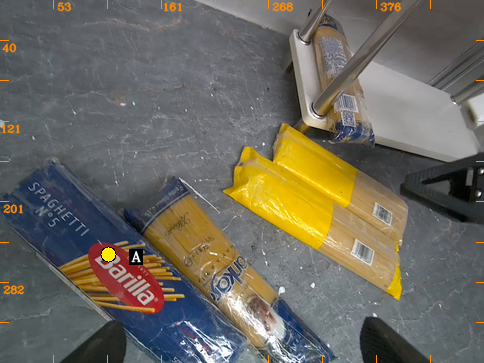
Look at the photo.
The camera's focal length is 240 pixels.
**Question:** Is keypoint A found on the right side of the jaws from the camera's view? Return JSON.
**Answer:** {"answer": false}

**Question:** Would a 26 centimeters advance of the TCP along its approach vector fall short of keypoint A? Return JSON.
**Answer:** {"answer": false}

